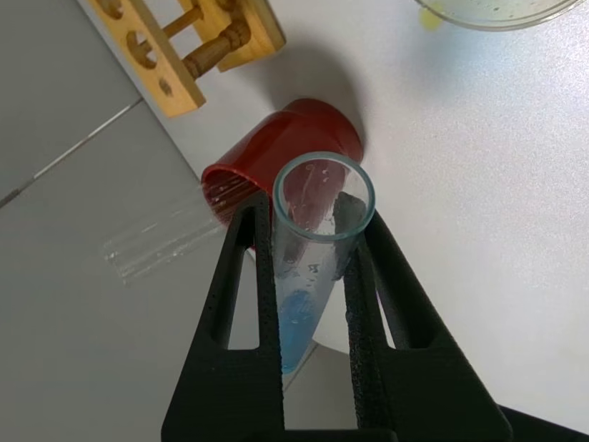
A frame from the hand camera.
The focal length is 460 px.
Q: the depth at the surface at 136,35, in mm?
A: 255 millimeters.
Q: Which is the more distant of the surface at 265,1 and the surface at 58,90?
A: The surface at 58,90.
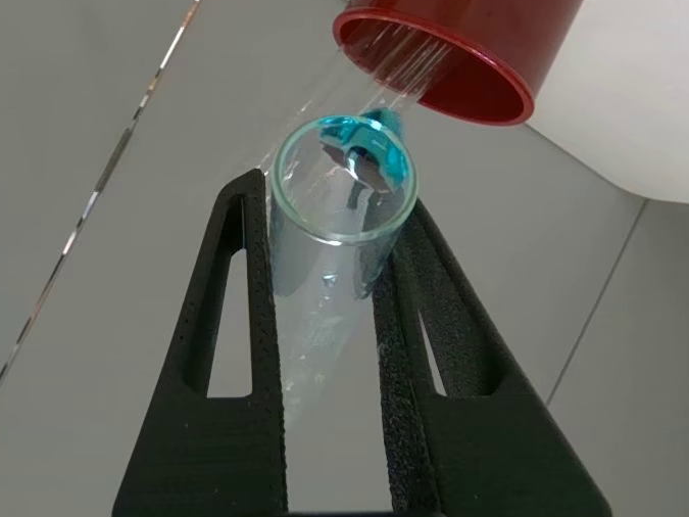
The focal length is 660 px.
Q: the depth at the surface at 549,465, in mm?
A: 76 millimeters.
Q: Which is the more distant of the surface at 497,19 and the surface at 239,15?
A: The surface at 239,15.
